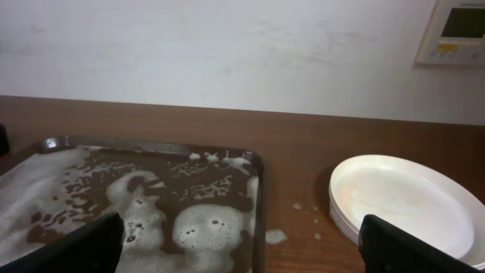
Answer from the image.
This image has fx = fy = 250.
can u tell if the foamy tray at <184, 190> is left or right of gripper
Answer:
Left.
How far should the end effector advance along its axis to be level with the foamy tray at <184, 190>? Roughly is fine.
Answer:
Approx. 0.22 m.
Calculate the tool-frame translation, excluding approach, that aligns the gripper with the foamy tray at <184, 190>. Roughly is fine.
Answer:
0.08 m left, 0.15 m down.
